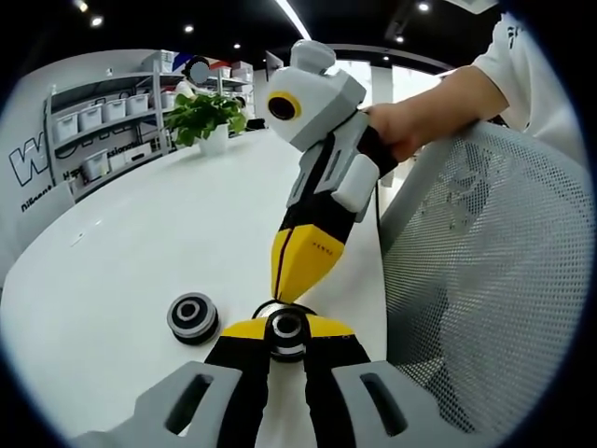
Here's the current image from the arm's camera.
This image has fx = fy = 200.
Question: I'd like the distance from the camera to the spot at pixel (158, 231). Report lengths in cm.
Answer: The depth is 26.1cm.

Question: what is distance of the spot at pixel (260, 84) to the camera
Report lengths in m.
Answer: Roughly 4.231m.

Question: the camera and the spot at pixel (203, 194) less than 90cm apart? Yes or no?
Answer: Yes

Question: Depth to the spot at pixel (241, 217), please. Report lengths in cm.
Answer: It's roughly 28.5cm from the lens.

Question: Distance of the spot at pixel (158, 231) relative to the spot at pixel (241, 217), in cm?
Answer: I'd say 14.3cm.

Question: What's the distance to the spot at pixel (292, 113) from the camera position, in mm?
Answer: The camera is 135mm from the spot at pixel (292, 113).

